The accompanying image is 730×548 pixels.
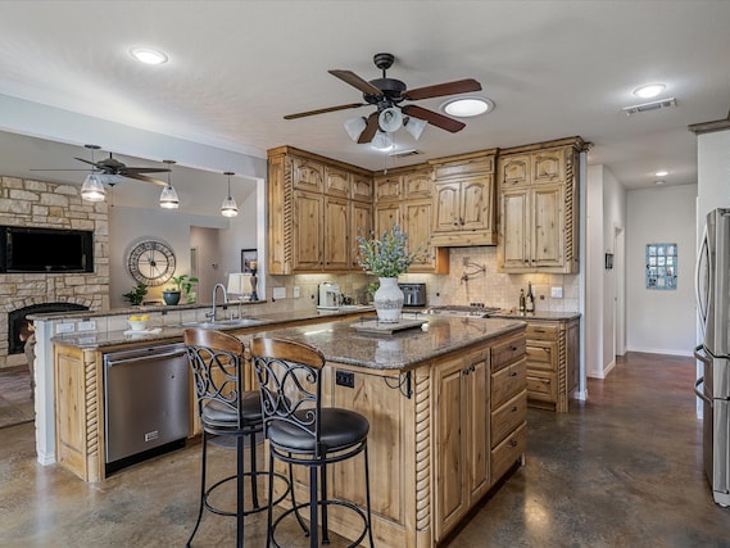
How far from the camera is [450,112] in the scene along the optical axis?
137 inches

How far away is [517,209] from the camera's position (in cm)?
469

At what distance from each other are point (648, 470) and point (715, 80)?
2.67 meters

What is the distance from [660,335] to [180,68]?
7498 mm

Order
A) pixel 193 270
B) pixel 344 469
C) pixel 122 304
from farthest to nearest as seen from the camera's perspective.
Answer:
pixel 193 270, pixel 122 304, pixel 344 469

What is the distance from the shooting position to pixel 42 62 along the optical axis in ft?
9.10

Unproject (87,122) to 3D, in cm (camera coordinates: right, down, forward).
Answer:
(-213, -116, 350)

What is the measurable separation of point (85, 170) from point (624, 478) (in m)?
7.32

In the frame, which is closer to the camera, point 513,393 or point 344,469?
point 344,469

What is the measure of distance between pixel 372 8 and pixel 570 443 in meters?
3.32

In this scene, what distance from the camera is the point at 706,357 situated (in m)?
2.67

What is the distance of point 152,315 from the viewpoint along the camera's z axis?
153 inches

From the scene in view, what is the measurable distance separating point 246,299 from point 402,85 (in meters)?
3.09

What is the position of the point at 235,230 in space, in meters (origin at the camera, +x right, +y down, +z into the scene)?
(-2.91, -0.98, 10.16)

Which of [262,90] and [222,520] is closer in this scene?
[222,520]

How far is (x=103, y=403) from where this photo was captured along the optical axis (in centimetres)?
300

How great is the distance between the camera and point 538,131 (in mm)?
4093

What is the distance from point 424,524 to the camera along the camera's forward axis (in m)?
2.02

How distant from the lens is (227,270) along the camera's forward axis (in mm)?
10265

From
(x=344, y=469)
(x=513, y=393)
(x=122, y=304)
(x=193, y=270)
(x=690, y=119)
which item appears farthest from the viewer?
(x=193, y=270)

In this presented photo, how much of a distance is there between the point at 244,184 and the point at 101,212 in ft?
7.91

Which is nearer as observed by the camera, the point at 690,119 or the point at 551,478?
the point at 551,478

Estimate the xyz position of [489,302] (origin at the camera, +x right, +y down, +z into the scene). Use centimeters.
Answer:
(149, 34, 528)
